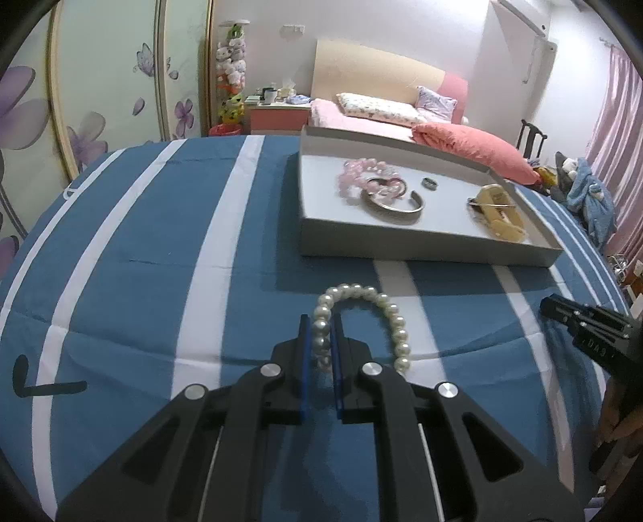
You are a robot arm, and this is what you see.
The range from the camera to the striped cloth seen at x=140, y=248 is 16.4 cm.
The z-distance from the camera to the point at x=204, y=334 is 12.9 cm.
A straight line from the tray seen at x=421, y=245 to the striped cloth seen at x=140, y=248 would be 22.4 cm long.
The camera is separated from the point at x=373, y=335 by 14.4 cm.
